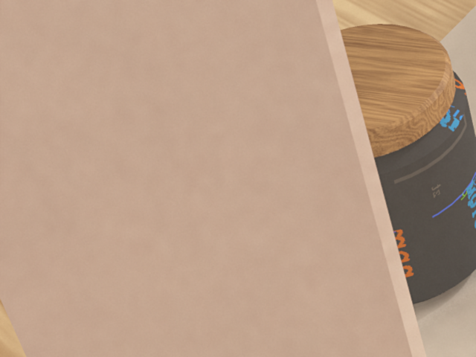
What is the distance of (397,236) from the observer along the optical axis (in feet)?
2.624

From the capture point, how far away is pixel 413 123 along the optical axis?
77.4 centimetres

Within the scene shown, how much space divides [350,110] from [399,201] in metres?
0.252

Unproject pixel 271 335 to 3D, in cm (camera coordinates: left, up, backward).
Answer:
(-1.2, -5.5, -65.1)

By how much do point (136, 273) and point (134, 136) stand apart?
3.11 inches

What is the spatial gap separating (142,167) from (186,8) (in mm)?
92

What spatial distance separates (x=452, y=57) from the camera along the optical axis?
97.0 centimetres

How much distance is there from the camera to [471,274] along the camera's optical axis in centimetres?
83.7

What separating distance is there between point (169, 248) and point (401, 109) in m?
0.159

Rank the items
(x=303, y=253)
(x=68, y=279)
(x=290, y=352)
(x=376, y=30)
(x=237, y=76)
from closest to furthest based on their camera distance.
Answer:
(x=237, y=76) < (x=303, y=253) < (x=290, y=352) < (x=68, y=279) < (x=376, y=30)

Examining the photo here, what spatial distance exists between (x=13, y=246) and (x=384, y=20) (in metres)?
0.350

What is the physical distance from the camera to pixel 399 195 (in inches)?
30.97

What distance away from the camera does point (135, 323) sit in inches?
28.09

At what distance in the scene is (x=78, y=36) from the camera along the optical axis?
60.8 centimetres

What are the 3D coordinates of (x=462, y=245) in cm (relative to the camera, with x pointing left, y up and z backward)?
(-9.9, -2.9, -81.8)

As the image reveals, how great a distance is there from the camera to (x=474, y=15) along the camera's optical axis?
0.994 metres

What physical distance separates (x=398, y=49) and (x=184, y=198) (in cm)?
21.0

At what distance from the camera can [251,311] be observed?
2.130 ft

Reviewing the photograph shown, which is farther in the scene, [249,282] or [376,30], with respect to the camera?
[376,30]

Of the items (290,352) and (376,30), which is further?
(376,30)

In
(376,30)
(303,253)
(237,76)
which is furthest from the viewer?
(376,30)

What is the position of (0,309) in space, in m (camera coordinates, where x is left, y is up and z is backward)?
(0.117, -0.065, -0.913)
